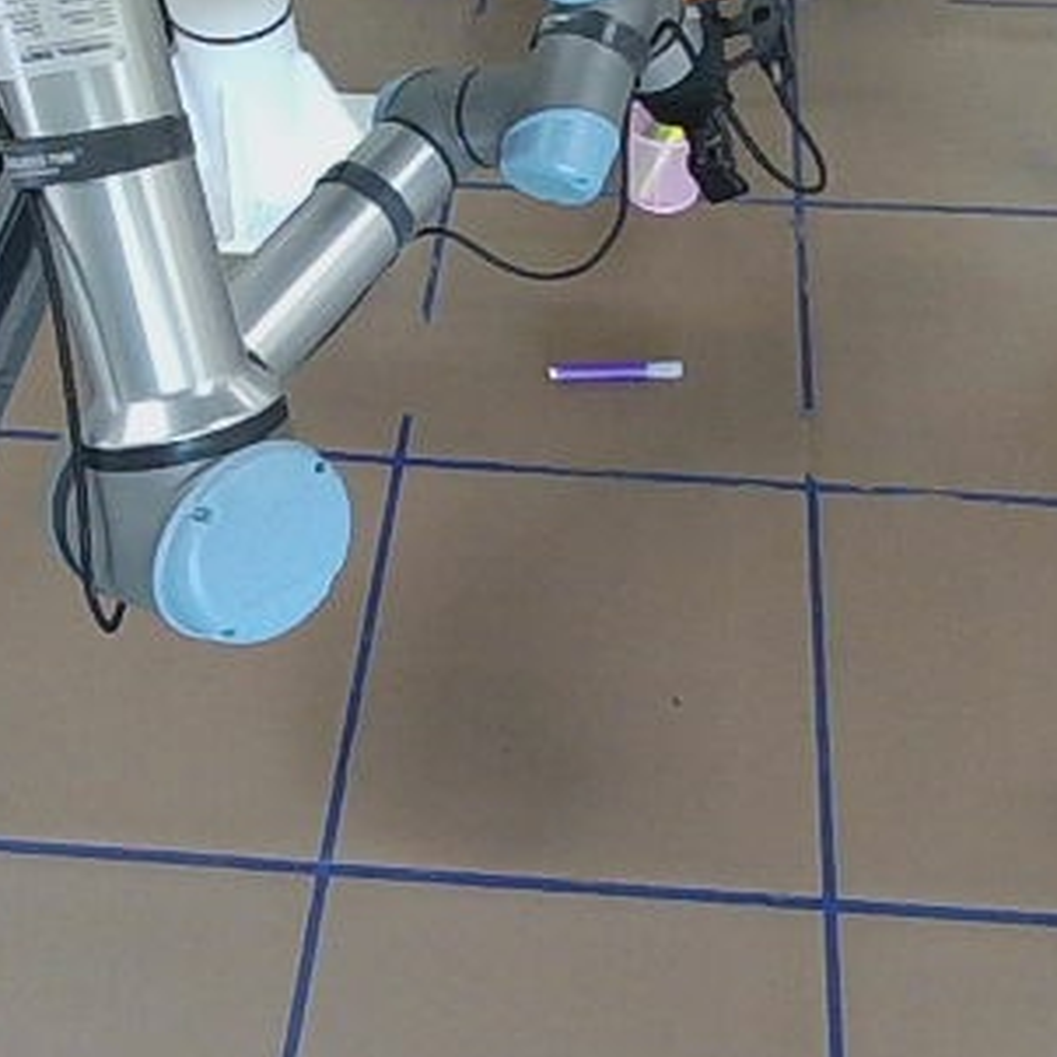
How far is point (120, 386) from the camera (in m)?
0.675
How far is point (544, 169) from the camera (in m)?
0.877
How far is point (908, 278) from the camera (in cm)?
140.2
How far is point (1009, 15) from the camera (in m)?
1.671
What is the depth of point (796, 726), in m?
1.095
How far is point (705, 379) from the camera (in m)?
1.316
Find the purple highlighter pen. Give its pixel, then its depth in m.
(638, 372), 1.316 m
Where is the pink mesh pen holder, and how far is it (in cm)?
(656, 187), 143.5 cm
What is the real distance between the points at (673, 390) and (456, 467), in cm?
23.5
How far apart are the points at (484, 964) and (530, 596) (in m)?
0.326
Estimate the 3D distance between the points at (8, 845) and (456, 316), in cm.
66.5
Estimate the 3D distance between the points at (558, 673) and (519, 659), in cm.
3.6
